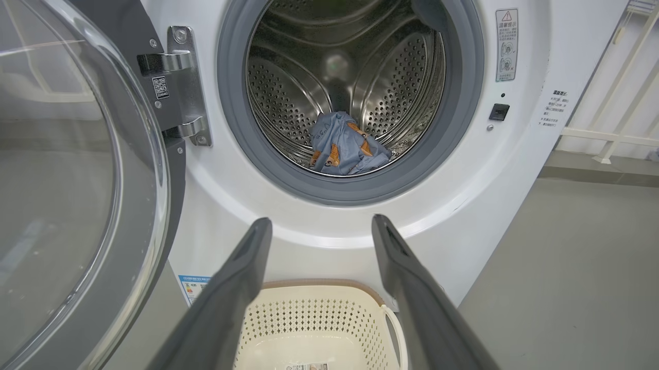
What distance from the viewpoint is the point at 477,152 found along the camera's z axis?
0.341 meters

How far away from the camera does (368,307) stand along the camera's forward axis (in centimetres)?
43.7

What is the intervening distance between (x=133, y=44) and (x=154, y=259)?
0.175 m

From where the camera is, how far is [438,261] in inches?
17.06

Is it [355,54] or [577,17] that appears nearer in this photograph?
[577,17]

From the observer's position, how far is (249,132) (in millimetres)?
320

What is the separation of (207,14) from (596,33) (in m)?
0.412

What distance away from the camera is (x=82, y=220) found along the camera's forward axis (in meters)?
0.191

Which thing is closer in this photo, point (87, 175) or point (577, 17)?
point (87, 175)

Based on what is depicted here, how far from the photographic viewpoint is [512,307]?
0.560 m

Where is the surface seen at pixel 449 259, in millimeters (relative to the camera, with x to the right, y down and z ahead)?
(211, 140, 433)

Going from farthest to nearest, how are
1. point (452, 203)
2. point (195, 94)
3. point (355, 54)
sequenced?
1. point (355, 54)
2. point (452, 203)
3. point (195, 94)

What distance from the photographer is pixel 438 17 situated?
0.884ft

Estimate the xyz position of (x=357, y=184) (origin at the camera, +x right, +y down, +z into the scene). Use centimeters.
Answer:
(4.5, 0.9, 39.1)

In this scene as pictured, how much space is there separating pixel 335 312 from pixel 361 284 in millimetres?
88

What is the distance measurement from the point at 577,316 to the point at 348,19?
0.842 metres

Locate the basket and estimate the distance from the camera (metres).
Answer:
(319,319), 0.483 metres

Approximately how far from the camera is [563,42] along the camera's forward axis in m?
0.255
